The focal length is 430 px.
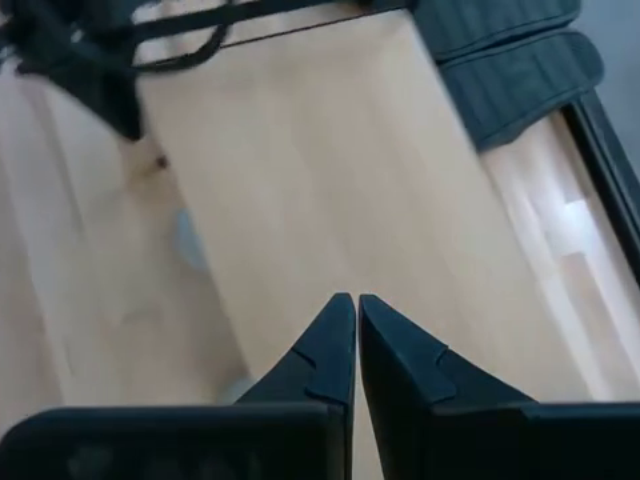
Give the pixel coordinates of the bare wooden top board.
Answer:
(340, 188)

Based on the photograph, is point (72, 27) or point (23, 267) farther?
point (23, 267)

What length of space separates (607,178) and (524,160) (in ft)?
0.335

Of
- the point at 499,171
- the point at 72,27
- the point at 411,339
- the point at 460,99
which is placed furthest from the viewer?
the point at 499,171

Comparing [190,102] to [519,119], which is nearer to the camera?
[190,102]

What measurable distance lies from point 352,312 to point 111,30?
266 millimetres

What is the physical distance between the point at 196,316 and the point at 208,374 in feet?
0.162

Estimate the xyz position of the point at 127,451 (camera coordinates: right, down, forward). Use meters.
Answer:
(-0.015, 0.017, 0.035)

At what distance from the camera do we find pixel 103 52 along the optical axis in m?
0.269

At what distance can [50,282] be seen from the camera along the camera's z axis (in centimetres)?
35.3

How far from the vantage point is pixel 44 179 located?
36.9 centimetres

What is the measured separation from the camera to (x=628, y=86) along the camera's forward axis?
173.9cm

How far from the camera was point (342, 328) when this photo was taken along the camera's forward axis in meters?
0.083

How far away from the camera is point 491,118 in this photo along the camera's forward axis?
1.376ft

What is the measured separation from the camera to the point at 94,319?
355 millimetres

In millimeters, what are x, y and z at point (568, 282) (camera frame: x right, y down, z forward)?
(272, 46, 466)

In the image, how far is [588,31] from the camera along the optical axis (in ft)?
5.761

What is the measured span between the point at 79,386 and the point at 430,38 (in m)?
0.449
